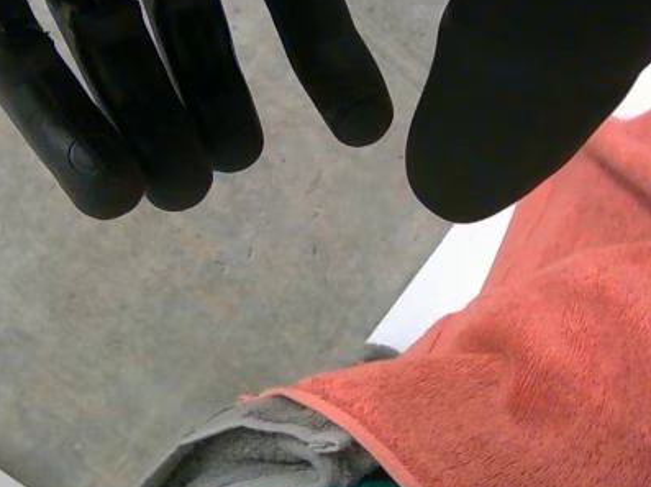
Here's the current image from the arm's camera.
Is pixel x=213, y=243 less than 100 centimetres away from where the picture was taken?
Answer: yes
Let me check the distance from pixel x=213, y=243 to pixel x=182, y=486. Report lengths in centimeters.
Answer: 30.0
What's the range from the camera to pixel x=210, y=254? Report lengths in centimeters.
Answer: 63.9
